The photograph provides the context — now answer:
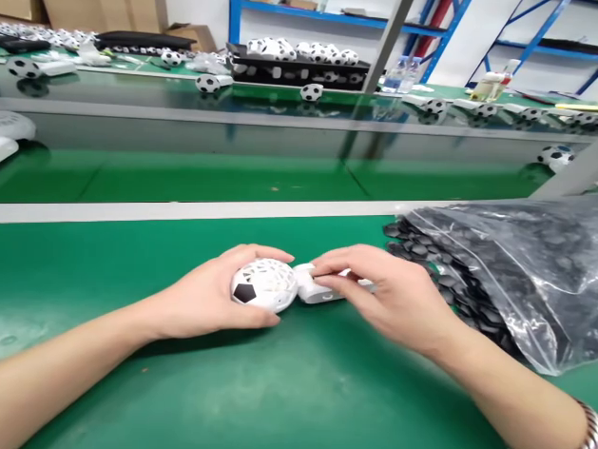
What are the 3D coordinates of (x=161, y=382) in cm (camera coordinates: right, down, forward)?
(-10.1, 15.2, 23.1)

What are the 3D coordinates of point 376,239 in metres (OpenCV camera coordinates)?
(0.101, 0.025, 0.395)

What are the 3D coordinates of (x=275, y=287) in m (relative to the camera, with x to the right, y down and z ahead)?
(-0.019, 0.067, 0.250)

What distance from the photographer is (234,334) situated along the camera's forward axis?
270mm

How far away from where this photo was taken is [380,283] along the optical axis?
0.704 ft

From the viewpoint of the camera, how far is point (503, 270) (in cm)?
35.4

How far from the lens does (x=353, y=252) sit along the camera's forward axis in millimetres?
234

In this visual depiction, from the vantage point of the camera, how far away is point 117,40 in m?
1.709

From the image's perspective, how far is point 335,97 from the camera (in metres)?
1.086

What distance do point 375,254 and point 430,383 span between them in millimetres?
153

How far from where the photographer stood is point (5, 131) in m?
0.414

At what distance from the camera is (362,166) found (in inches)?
136.00

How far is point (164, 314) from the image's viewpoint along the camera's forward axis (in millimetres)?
216
